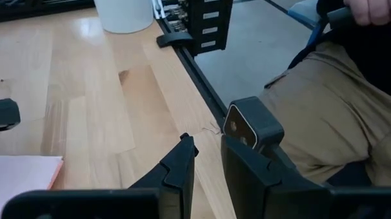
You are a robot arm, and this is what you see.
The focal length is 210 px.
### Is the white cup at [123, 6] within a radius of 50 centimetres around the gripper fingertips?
yes

